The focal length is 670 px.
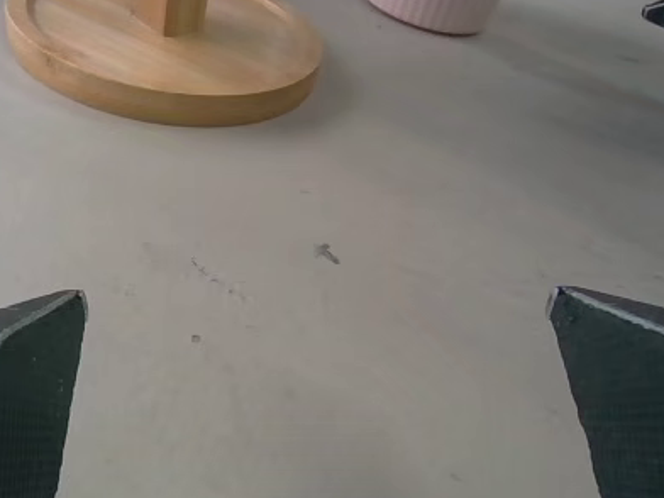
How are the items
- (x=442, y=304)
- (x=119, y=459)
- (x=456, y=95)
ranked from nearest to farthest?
(x=119, y=459), (x=442, y=304), (x=456, y=95)

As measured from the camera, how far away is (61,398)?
8.8 cm

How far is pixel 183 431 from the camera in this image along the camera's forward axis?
0.14 meters

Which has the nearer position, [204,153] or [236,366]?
[236,366]

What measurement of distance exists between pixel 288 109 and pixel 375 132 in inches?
1.38

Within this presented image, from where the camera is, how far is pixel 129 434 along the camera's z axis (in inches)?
5.23

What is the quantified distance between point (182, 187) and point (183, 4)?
3.61 inches

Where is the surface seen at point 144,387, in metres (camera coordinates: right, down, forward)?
(-0.041, 0.030, 0.143)

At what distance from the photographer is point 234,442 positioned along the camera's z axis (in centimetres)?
13.9

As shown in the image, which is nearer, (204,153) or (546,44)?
(204,153)

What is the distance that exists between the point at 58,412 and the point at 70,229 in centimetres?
9.7

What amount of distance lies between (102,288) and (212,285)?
29mm

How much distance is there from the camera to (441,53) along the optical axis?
13.67 inches

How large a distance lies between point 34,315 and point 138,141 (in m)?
0.14

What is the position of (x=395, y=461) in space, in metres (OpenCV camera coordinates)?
(0.014, 0.047, 0.148)

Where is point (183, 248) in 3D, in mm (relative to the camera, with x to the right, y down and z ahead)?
(-41, 0, 182)

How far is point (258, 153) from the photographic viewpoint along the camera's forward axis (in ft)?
0.76

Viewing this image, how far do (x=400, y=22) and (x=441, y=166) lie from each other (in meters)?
0.14

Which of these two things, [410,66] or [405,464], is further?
[410,66]

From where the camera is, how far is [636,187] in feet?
0.94

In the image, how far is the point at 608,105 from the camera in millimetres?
349

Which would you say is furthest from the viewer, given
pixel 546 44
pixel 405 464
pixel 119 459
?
pixel 546 44

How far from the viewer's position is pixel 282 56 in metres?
0.27
